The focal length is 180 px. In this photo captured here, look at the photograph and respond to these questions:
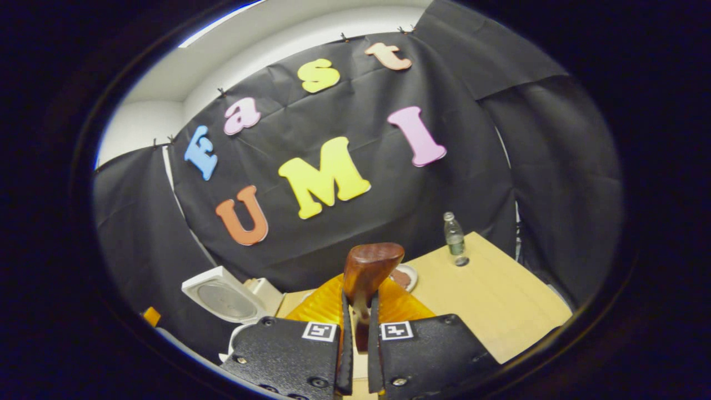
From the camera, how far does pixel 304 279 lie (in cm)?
81.6

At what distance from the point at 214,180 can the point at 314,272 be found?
0.777m

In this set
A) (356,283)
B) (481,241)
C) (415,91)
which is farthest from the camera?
(415,91)

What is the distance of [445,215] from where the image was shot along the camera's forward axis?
0.519 metres

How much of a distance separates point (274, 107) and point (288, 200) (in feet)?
1.790

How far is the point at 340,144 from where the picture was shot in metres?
0.746

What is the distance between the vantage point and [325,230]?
0.790 meters

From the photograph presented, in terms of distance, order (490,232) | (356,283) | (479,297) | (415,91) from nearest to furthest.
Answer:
(356,283) < (479,297) < (415,91) < (490,232)

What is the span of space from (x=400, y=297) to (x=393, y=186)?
674 mm

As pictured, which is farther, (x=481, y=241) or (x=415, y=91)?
(x=415, y=91)

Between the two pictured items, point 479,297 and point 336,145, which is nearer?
point 479,297

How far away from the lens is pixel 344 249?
79.2 cm

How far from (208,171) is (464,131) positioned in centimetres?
134.9

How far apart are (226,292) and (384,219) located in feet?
2.200

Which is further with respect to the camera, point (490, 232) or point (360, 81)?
point (490, 232)

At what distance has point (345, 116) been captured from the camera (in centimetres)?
72.1

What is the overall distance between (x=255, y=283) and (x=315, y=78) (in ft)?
3.844

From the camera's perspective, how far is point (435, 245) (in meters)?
0.779

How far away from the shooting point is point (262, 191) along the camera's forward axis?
2.514 ft

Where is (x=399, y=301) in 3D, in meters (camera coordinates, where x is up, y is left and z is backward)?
(-0.069, -0.026, -0.093)

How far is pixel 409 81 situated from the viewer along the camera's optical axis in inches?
25.73

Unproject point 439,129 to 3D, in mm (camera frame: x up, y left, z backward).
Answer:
(385, -373, -691)

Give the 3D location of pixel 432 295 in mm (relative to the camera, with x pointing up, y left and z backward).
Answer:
(-326, -237, -456)
